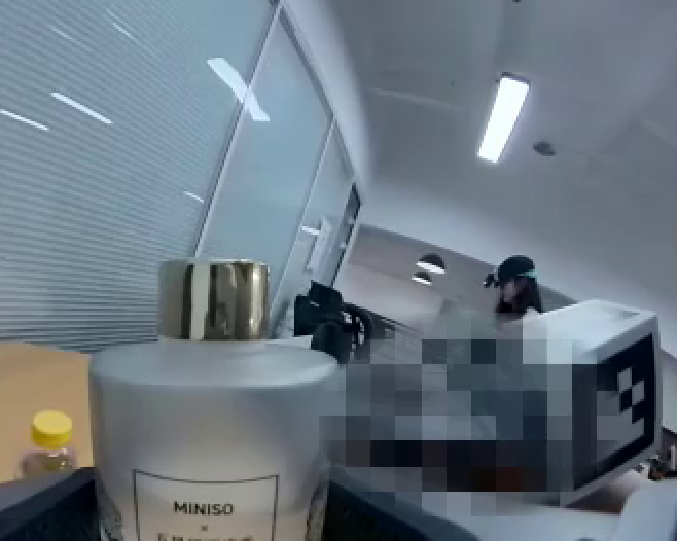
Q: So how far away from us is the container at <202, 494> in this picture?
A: It's roughly 0.046 meters from the lens.
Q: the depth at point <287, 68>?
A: Around 1.563 meters.
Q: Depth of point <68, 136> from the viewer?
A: The depth is 0.581 meters.
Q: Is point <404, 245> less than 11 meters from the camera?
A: yes
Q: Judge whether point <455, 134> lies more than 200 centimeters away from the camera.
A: yes
